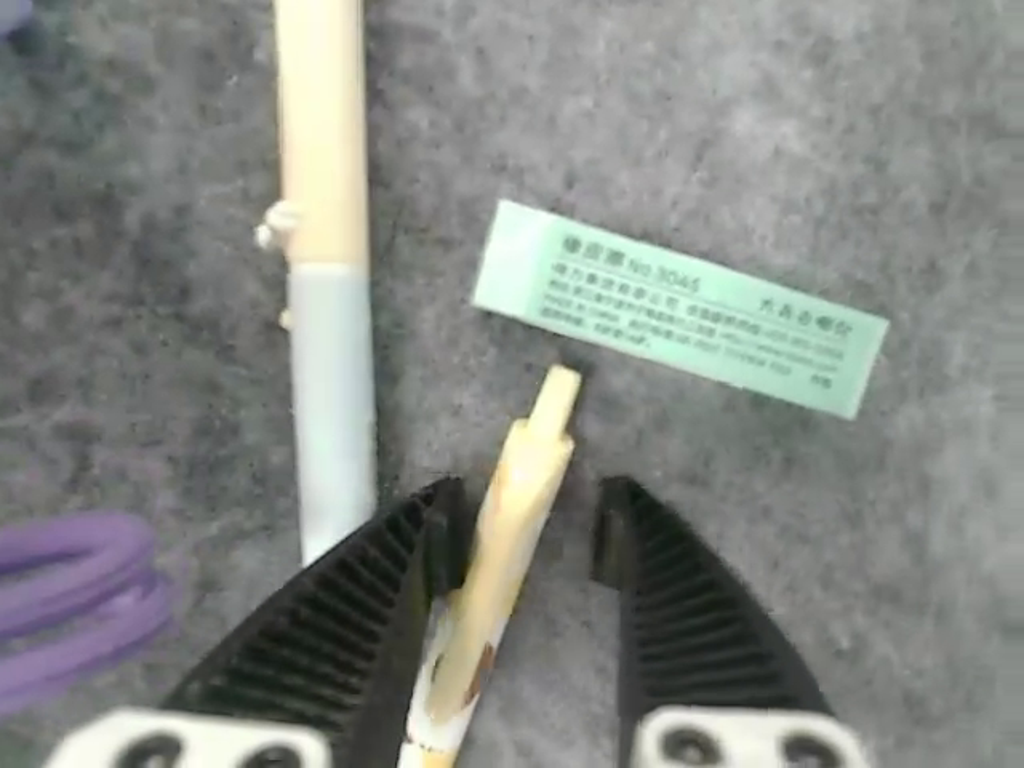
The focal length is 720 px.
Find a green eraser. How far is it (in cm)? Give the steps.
Position in the image: (564, 276)
Endpoints: (662, 364), (695, 258)
Apparent span = sqrt((695 - 662)^2 + (364 - 258)^2) = 111 px
Physical span: about 1.6 cm
Depth = focal length * physical span / apparent span = 720 * 1.6 / 111 = 10.4 cm
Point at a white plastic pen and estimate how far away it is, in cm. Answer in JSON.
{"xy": [317, 223], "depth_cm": 10.7}
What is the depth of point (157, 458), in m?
0.12
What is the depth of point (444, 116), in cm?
11.6
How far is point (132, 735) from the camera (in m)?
0.07
